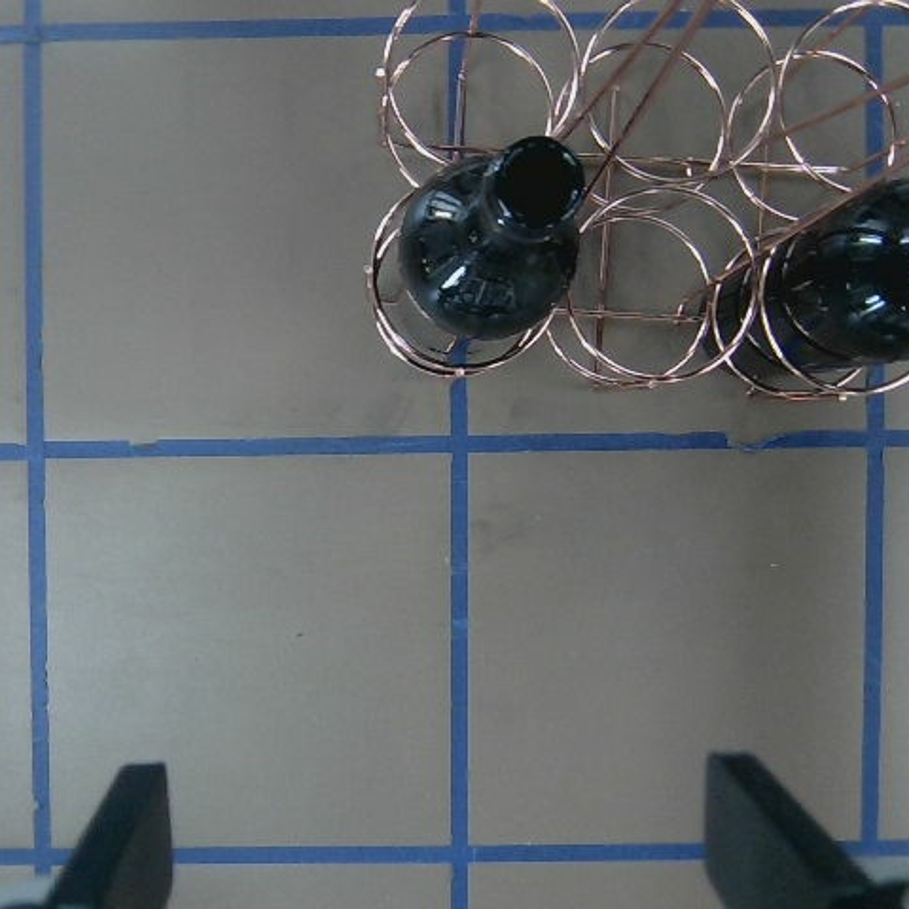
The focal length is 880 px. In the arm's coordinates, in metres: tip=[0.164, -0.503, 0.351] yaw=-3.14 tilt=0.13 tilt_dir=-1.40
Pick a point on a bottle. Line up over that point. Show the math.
Bottle: at (519, 231)
Where the gripper would land: (403, 577)
Error right in the image ≈ 0.031 m
Error up in the image ≈ 0.126 m
Image right, in the arm's axes = (cos(yaw), sin(yaw)) = (cos(-3.14), sin(-3.14)) = (-1.000, -0.002)
Image up, in the arm's axes = (-sin(yaw), cos(yaw)) = (0.002, -1.000)
Move = error right * image right + error up * image up = 0.031 * (-1.000, -0.002) + 0.126 * (0.002, -1.000) = (-0.031, -0.126) m
New position = tip + move = (0.164, -0.503) + (-0.031, -0.126) = (0.133, -0.629) m
Distance to move = sqrt((-0.031)^2 + (-0.126)^2) = 0.130 m
Lined up already (within 0.02 m)? 0.130 >= 0.02, so no
